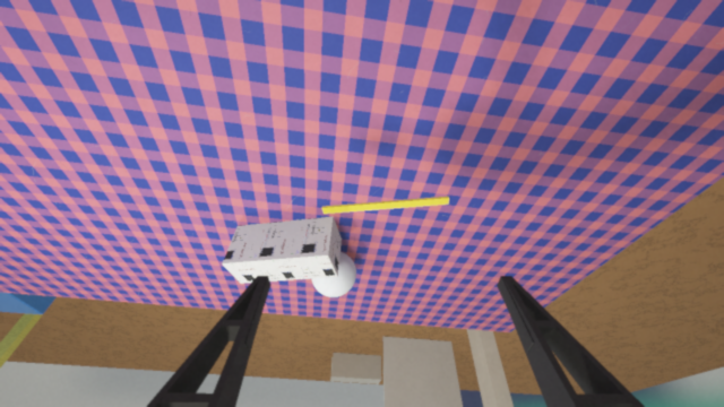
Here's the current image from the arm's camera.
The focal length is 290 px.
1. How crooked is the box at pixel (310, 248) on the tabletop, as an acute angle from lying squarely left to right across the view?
10 degrees
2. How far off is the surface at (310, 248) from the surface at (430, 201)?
16.0 cm
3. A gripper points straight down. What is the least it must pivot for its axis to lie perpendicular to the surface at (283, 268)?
0 degrees
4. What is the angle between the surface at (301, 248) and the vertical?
0 degrees
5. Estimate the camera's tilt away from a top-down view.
46 degrees
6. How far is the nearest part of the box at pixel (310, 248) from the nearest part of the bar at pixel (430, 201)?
1.0 cm
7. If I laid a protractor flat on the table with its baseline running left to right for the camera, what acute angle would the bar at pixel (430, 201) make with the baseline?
8 degrees
